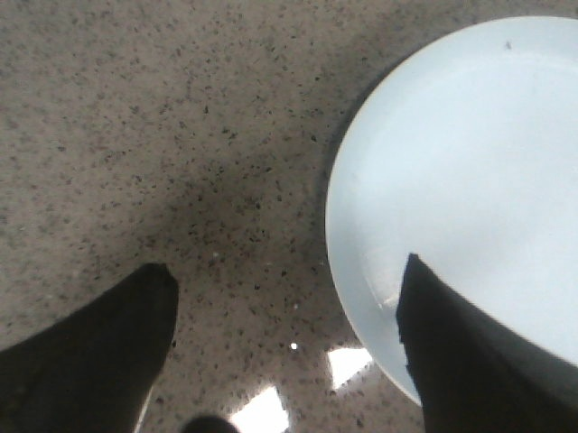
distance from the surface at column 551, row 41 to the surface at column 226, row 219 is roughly 16.7 cm
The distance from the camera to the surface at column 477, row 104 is 20.6 cm.
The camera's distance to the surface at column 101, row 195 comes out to 20.9 cm.
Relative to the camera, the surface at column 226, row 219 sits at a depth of 20.7 cm.
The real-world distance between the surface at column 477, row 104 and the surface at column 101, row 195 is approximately 18.0 cm.
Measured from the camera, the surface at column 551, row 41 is 20.0 cm away.
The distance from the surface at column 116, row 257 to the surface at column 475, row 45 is 18.9 cm.
